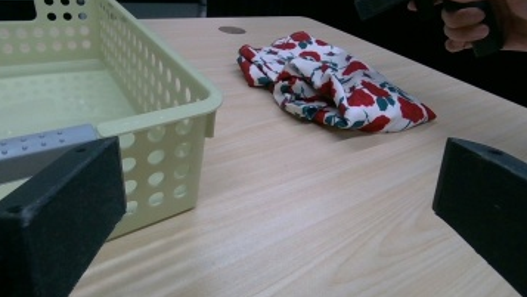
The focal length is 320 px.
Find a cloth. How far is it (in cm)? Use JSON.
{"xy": [325, 86], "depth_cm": 31.8}
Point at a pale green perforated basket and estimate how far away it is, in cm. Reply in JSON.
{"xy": [67, 70], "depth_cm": 35.3}
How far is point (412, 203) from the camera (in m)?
0.24
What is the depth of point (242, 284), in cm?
17.0
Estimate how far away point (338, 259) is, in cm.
19.1
